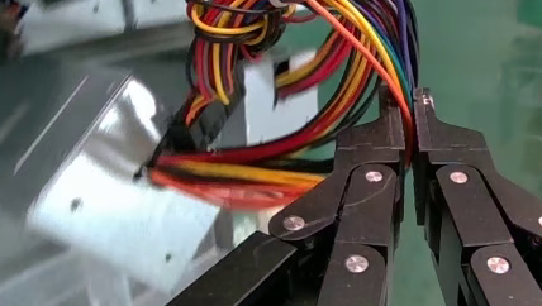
(1) I'd like the distance from the camera to the surface at (x=208, y=297). Roughly is fine. Answer in a sentence.
Solution: It's roughly 9 cm from the lens.
(2) i need the depth for the surface at (x=514, y=209)
Roughly is fine. Tell me briefly.
Solution: Close to 10 cm.
(3) How far away does the surface at (x=499, y=219) sit from the point where this was shot? Roughly is fine. Tell me briefly.
Solution: About 10 cm.
(4) Work out how far the surface at (x=447, y=254) is from the camera's viewpoint. Roughly is fine. Answer in a sentence.
Solution: The camera is 10 cm from the surface at (x=447, y=254).
(5) From the camera, how far is the surface at (x=540, y=211)? Roughly is fine. Tell me briefly.
Solution: Looks like 10 cm.
(6) What distance separates the surface at (x=486, y=175) from the camera? Roughly is fine. Tell me briefly.
Solution: Approximately 11 cm.
(7) Q: distance between the surface at (x=447, y=254) and the surface at (x=464, y=232)? Roughly is fine. Answer in a sentence.
Solution: That's roughly 1 cm.
